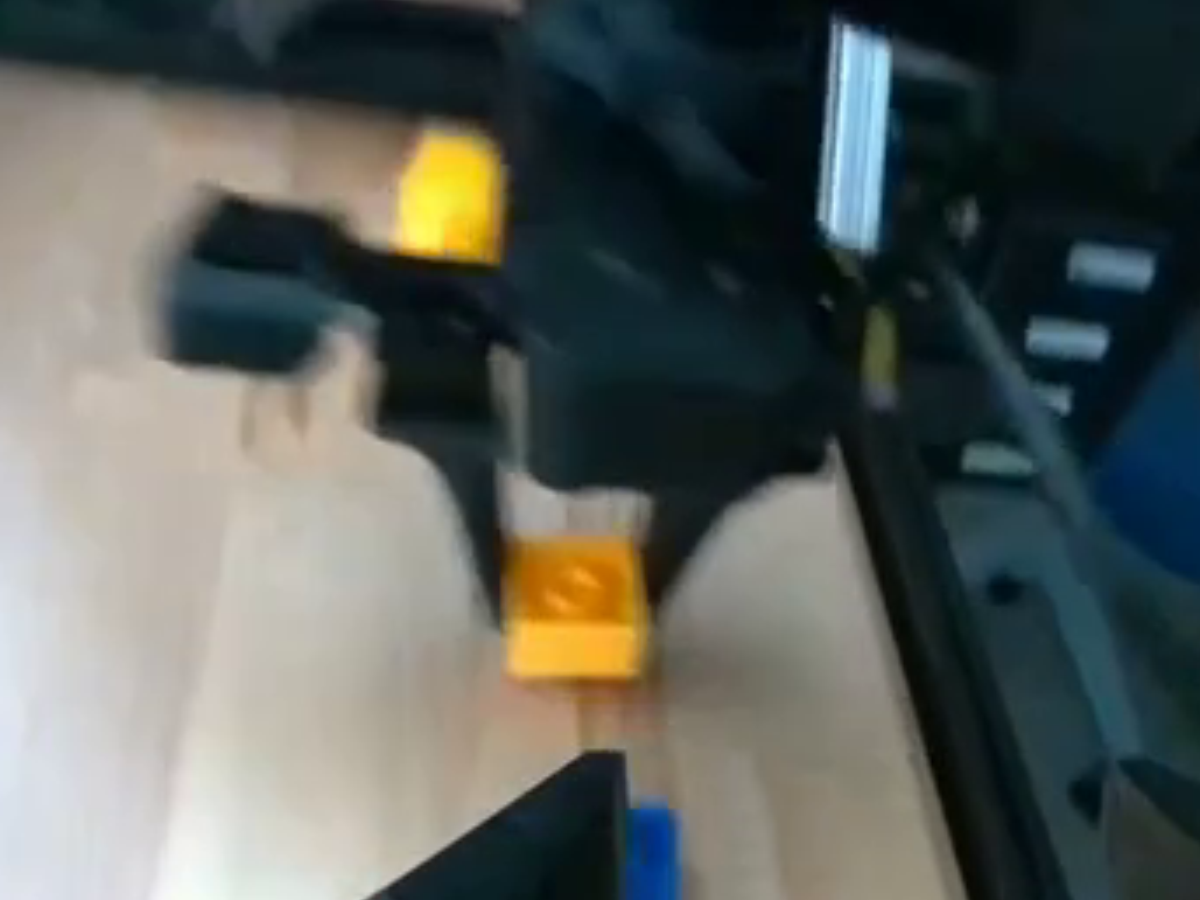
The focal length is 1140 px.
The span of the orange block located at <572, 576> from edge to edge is 3.5 cm.
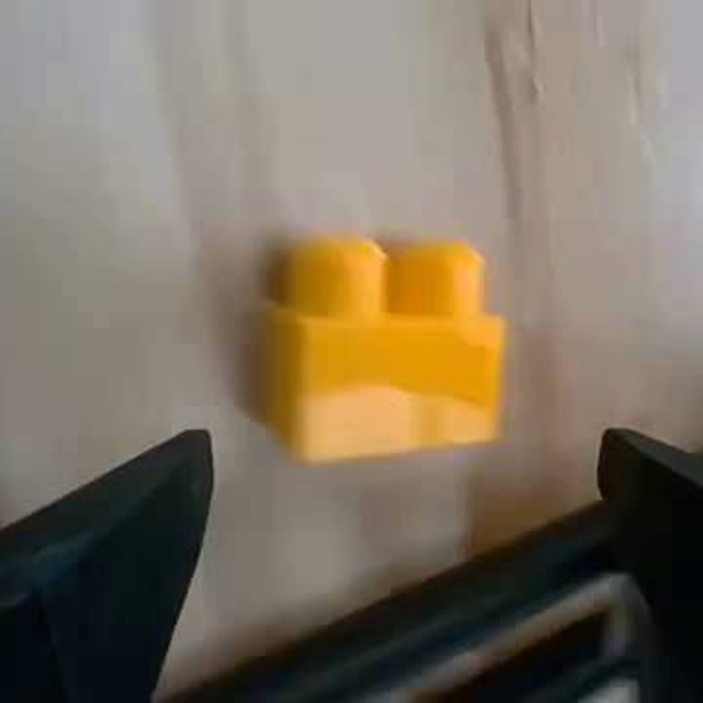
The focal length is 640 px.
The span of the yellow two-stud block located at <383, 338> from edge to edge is 7.0 cm.
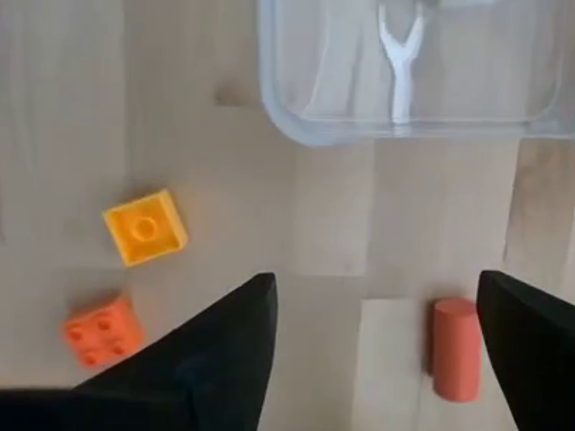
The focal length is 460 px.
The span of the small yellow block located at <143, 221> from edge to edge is 3.4 cm.
